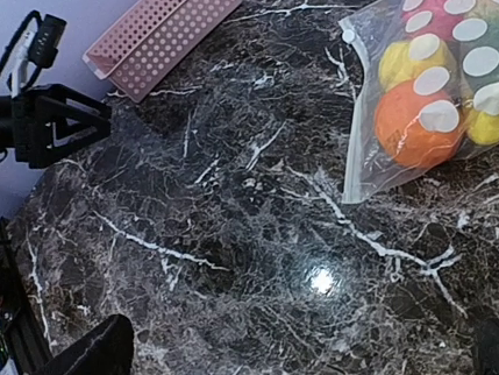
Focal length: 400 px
The correct sideways move for the gripper to line up with the orange ball at (419, 127) is to the right.
The vertical direction in the picture that takes the bag at (483, 59) to the orange ball at (419, 127) is down.
From the camera's view, the hand is located, with respect to the bag at (483, 59), on the left.
